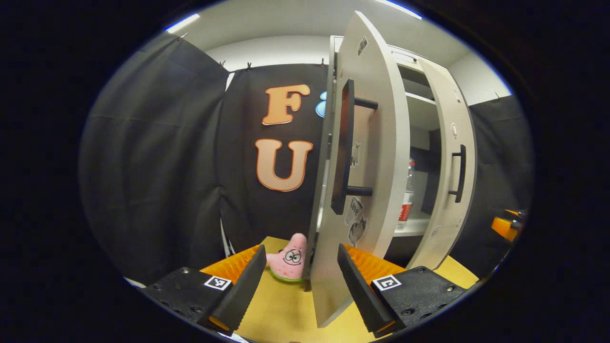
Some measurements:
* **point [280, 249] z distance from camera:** 70.6 cm.
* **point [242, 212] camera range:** 78.2 cm.
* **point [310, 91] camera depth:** 73.4 cm.
